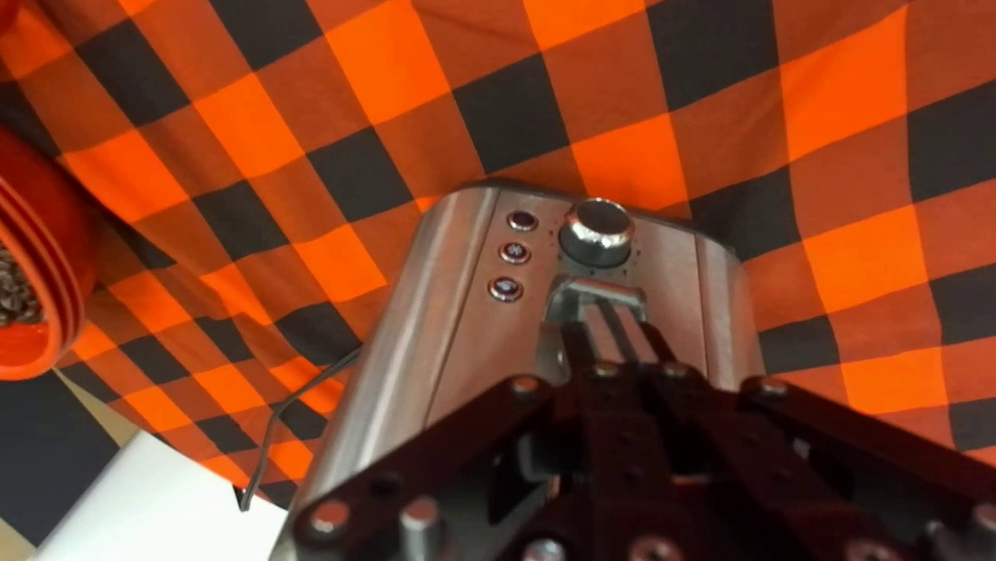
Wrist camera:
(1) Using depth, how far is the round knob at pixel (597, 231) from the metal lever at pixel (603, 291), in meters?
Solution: 0.031 m
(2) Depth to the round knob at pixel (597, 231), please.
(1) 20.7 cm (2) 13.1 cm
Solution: (1) 20.7 cm
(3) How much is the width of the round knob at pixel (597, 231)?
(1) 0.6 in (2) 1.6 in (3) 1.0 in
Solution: (3) 1.0 in
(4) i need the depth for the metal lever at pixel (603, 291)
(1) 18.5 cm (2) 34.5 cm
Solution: (1) 18.5 cm
